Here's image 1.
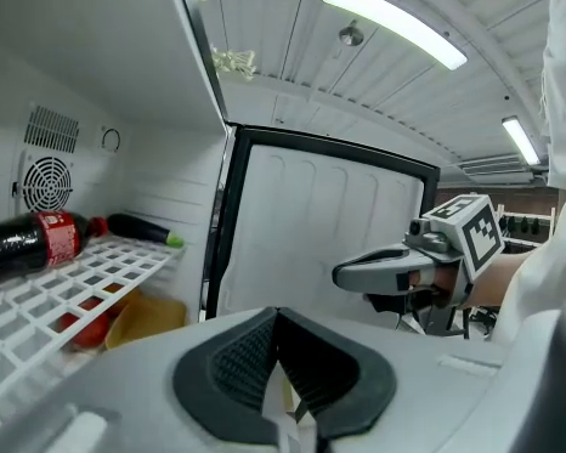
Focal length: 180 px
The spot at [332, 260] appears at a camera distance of 34 centimetres.
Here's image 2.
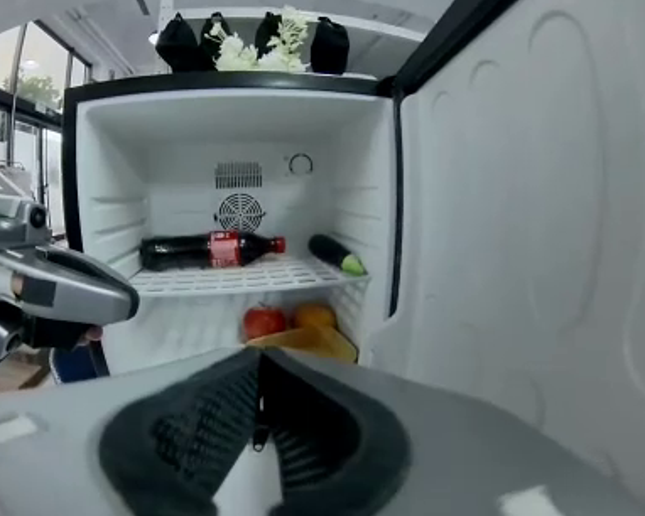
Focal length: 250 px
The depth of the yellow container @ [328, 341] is 47 centimetres.
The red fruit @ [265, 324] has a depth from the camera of 46 centimetres.
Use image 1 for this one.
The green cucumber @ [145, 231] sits 29 centimetres from the camera.
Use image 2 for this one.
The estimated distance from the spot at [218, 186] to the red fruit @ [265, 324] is 27 centimetres.
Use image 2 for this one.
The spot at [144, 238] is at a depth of 35 centimetres.
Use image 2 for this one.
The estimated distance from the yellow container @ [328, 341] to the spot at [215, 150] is 41 centimetres.
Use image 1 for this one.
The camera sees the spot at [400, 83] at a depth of 169 centimetres.
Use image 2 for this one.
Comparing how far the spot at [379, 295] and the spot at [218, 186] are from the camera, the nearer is the spot at [379, 295].
